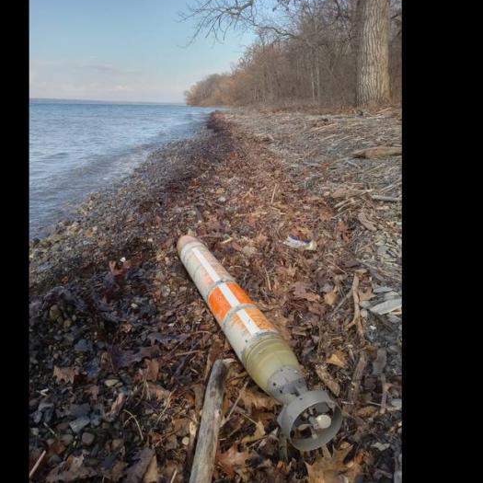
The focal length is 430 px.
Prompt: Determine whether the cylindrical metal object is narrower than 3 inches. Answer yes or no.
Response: no

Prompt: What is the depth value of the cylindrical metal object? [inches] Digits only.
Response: 44.3

